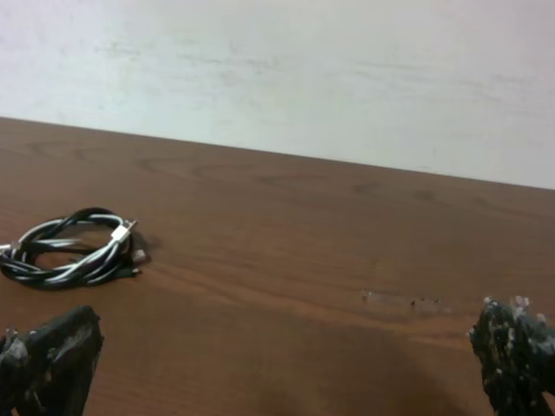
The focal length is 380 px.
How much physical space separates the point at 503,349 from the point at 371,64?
0.515m

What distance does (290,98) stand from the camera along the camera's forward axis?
58.2 centimetres

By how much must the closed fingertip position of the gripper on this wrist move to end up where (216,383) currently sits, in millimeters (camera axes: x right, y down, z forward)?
(-44, 91, 174)

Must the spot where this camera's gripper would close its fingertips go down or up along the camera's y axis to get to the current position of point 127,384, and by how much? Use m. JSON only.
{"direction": "down", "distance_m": 0.091}

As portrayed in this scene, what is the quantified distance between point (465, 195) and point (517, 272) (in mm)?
163

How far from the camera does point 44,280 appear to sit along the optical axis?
33.0 centimetres

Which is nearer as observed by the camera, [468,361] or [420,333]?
[468,361]

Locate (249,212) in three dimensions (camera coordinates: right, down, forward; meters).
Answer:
(-0.035, 0.005, 0.467)

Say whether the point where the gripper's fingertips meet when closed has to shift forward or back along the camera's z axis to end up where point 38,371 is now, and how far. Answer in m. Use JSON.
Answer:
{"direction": "back", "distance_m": 0.023}

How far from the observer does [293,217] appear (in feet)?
1.511

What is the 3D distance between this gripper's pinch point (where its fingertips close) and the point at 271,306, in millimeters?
245

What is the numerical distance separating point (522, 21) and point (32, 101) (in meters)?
0.797

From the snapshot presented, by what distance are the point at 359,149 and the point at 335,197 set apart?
0.131 metres

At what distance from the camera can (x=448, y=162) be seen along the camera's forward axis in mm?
578

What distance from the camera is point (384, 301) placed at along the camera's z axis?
0.345 m

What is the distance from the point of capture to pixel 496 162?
0.562 meters

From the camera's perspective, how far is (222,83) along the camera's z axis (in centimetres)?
59.5

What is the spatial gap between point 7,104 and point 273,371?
74.0cm

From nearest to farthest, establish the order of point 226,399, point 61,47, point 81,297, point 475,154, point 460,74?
point 226,399
point 81,297
point 460,74
point 475,154
point 61,47

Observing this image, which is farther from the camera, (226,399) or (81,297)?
(81,297)

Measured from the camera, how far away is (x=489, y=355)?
0.292ft

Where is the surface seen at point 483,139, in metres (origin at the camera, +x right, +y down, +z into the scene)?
(0.305, -0.102, 0.549)

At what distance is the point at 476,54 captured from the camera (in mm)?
497

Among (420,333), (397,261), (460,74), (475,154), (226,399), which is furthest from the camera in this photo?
(475,154)

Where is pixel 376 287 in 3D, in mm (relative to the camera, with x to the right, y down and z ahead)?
(95, 76, 360)

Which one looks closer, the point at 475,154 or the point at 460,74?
the point at 460,74

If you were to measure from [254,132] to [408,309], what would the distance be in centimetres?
39.3
